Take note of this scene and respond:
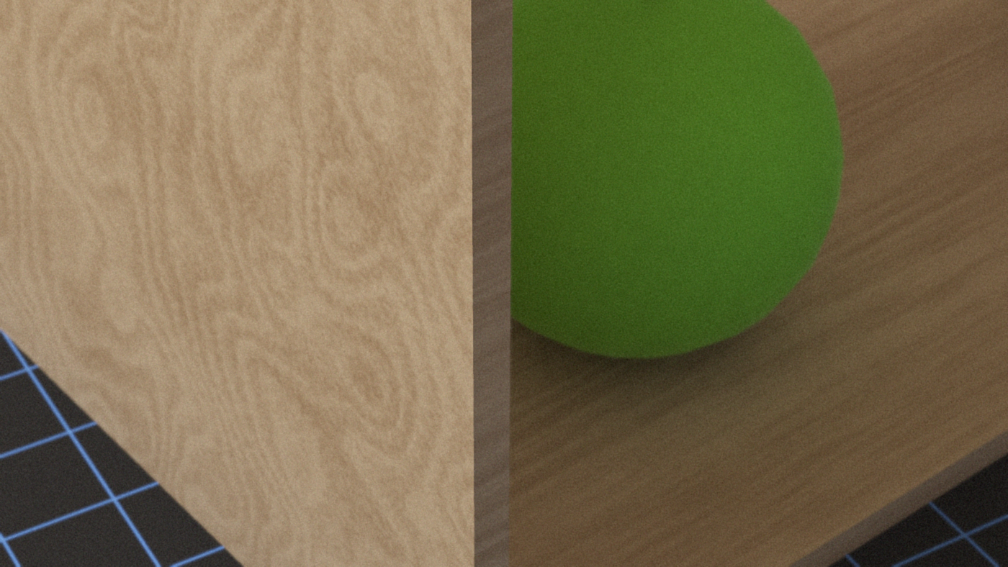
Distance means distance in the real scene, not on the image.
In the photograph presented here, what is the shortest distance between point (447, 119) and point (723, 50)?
12.3 cm

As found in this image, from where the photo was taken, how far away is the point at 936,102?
525 millimetres

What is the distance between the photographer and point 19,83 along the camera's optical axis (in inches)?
16.22

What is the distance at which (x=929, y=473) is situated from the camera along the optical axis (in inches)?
16.85

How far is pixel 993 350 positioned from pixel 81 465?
176 mm

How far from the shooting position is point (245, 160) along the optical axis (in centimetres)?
35.3

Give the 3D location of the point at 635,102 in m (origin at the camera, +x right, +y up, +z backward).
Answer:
(0.023, 0.032, -0.408)

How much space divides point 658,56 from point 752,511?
0.083 m

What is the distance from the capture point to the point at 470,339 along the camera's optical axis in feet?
1.051

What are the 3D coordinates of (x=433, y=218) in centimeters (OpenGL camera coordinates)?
(-0.9, 0.9, -31.5)

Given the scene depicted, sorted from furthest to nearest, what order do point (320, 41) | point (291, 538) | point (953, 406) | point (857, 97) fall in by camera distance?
point (857, 97)
point (953, 406)
point (291, 538)
point (320, 41)

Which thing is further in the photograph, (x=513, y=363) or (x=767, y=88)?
(x=513, y=363)

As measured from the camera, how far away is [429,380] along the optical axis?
33.4 cm

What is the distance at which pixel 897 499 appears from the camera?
1.387ft

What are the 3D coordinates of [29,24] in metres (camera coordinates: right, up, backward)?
(-0.081, 0.044, -0.398)

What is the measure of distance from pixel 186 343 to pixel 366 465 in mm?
53

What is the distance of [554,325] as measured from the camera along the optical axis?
1.410 feet

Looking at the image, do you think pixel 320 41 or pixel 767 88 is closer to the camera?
pixel 320 41

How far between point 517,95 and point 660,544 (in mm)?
83

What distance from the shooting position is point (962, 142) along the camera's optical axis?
1.682 feet

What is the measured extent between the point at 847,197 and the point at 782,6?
0.257ft

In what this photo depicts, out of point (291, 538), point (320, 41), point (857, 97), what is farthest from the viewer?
point (857, 97)

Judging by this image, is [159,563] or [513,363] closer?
[159,563]
